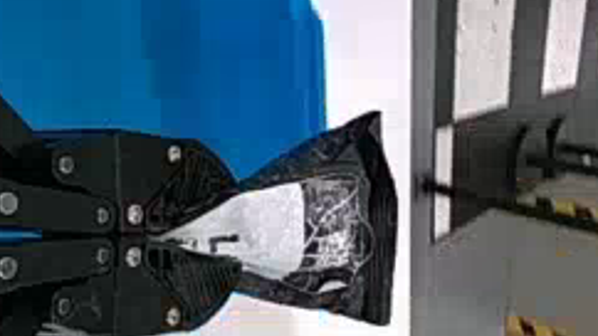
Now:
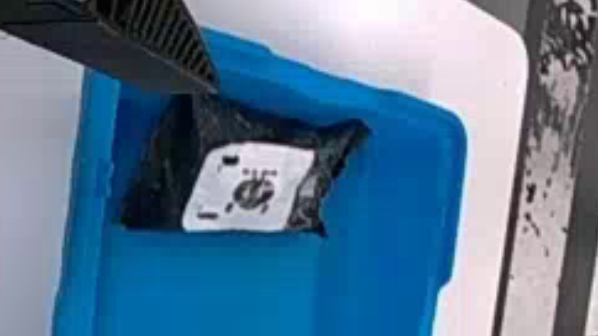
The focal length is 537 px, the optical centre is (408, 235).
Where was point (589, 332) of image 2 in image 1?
[546, 87]
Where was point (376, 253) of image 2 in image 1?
out of view
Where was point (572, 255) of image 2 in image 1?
[523, 5]
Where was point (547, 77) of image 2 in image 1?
out of view
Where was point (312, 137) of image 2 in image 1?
out of view
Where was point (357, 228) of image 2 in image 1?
out of view
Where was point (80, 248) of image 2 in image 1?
out of view
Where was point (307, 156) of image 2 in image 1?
out of view
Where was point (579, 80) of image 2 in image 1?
out of view
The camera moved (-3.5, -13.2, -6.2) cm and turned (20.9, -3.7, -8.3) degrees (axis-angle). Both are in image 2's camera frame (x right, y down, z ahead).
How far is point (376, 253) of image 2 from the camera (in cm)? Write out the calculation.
In image 1: out of view, so can't triangulate
Estimated depth ~ 40.0 cm
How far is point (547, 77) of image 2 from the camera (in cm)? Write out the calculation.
In image 1: out of view, so can't triangulate
Estimated depth ~ 199.7 cm
